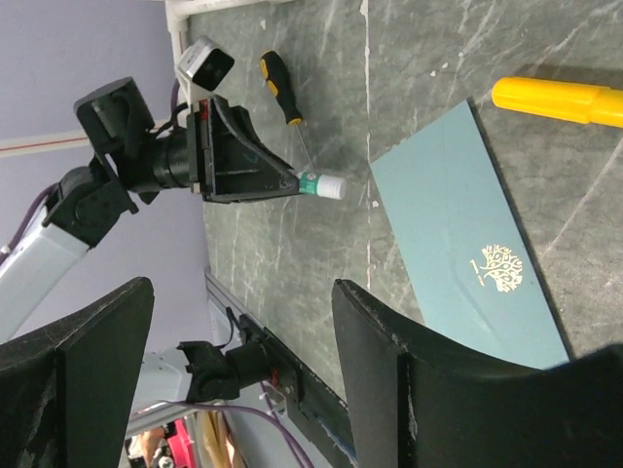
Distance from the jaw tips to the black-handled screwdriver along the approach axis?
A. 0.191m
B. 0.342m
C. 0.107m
B
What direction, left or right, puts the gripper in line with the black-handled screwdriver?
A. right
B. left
A
